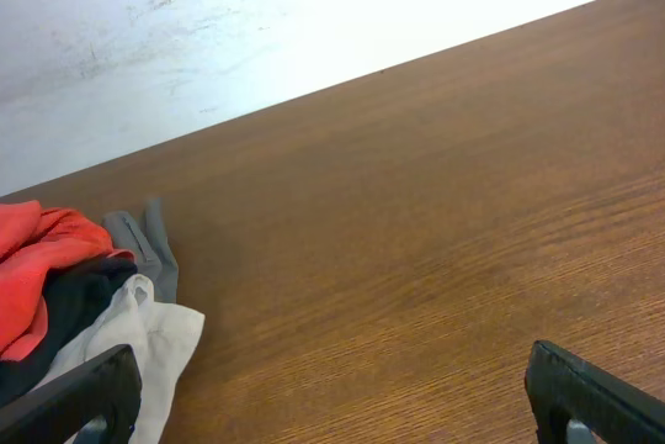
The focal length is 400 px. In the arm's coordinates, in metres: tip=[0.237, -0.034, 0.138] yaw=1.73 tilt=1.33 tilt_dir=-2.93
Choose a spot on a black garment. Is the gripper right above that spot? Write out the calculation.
Black garment: pixel (79, 290)
Spot straight below the gripper: below the picture
Offset right in the picture ≈ -0.170 m
Offset up in the picture ≈ 0.103 m
Picture right, in the arm's axes = (cos(yaw), sin(yaw)) = (cos(1.73), sin(1.73)) = (-0.159, 0.987)
Picture up, in the arm's axes = (-sin(yaw), cos(yaw)) = (-0.987, -0.159)
Move = offset right × picture right + offset up × picture up = -0.170 × (-0.159, 0.987) + 0.103 × (-0.987, -0.159) = (-0.075, -0.184) m
New position = tip + move = (0.237, -0.034) + (-0.075, -0.184) = (0.162, -0.218) m
Distance to move = √((-0.075)² + (-0.184)²) = 0.199 m
Lined up (within 0.02 m)? 0.199 ≥ 0.02, so no
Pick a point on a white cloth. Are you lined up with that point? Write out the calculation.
White cloth: pixel (142, 322)
Spot straight below the gripper: below the picture
Offset right in the picture ≈ -0.151 m
Offset up in the picture ≈ 0.105 m
Picture right, in the arm's axes = (cos(yaw), sin(yaw)) = (cos(1.73), sin(1.73)) = (-0.159, 0.987)
Picture up, in the arm's axes = (-sin(yaw), cos(yaw)) = (-0.987, -0.159)
Move = offset right × picture right + offset up × picture up = -0.151 × (-0.159, 0.987) + 0.105 × (-0.987, -0.159) = (-0.080, -0.166) m
New position = tip + move = (0.237, -0.034) + (-0.080, -0.166) = (0.157, -0.200) m
Distance to move = √((-0.080)² + (-0.166)²) = 0.184 m
Lined up (within 0.02 m)? 0.184 ≥ 0.02, so no
